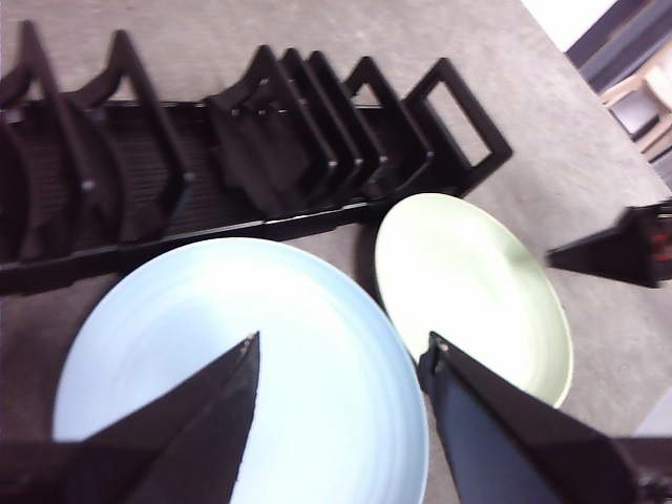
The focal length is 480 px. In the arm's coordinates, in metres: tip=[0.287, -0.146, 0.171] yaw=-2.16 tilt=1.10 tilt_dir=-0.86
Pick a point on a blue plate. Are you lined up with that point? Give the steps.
Blue plate: pixel (305, 357)
Spot straight below the gripper: (193, 497)
Gap right in the image ≈ 0.055 m
Gap up in the image ≈ 0.086 m
Image right, in the arm's axes = (cos(yaw), sin(yaw)) = (cos(-2.16), sin(-2.16)) = (-0.556, -0.831)
Image up, in the arm's axes = (-sin(yaw), cos(yaw)) = (0.831, -0.556)
Move = gap right × image right + gap up × image up = 0.055 × (-0.556, -0.831) + 0.086 × (0.831, -0.556) = (0.041, -0.094) m
New position = tip + move = (0.287, -0.146) + (0.041, -0.094) = (0.328, -0.240) m
Distance to move = √(0.041² + (-0.094)²) = 0.103 m
Lined up (within 0.02 m)? 0.103 ≥ 0.02, so no
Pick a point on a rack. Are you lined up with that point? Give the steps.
Rack: pixel (243, 158)
Spot straight below the gripper: (193, 497)
Gap right in the image ≈ -0.014 m, after correcting for the viewing angle (in raw pixels, the point is right of the landing spot)
Gap up in the image ≈ 0.212 m
Image right, in the arm's axes = (cos(yaw), sin(yaw)) = (cos(-2.16), sin(-2.16)) = (-0.556, -0.831)
Image up, in the arm's axes = (-sin(yaw), cos(yaw)) = (0.831, -0.556)
Move = gap right × image right + gap up × image up = -0.014 × (-0.556, -0.831) + 0.212 × (0.831, -0.556) = (0.184, -0.106) m
New position = tip + move = (0.287, -0.146) + (0.184, -0.106) = (0.471, -0.252) m
Distance to move = √(0.184² + (-0.106)²) = 0.212 m
Lined up (within 0.02 m)? 0.212 ≥ 0.02, so no
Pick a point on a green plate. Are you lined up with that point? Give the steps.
Green plate: pixel (473, 285)
Spot straight below the gripper: (193, 497)
Gap right in the image ≈ 0.212 m
Gap up in the image ≈ 0.191 m
Image right, in the arm's axes = (cos(yaw), sin(yaw)) = (cos(-2.16), sin(-2.16)) = (-0.556, -0.831)
Image up, in the arm's axes = (-sin(yaw), cos(yaw)) = (0.831, -0.556)
Move = gap right × image right + gap up × image up = 0.212 × (-0.556, -0.831) + 0.191 × (0.831, -0.556) = (0.041, -0.282) m
New position = tip + move = (0.287, -0.146) + (0.041, -0.282) = (0.328, -0.428) m
Distance to move = √(0.041² + (-0.282)²) = 0.285 m
Lined up (within 0.02 m)? 0.285 ≥ 0.02, so no
